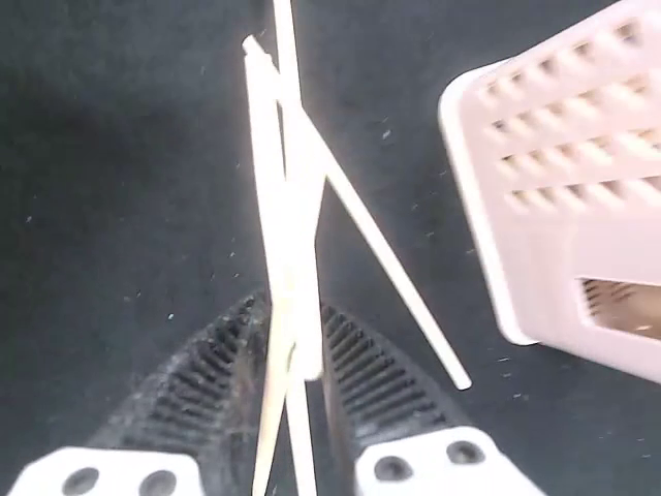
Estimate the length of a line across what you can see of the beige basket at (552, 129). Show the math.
True span ~ 13.5 cm
Edges: (549, 39), (549, 344)
Span in the image = 344 - 39 = 305 px
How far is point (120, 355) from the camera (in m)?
0.189
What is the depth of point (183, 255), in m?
0.195
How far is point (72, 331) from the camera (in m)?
0.183
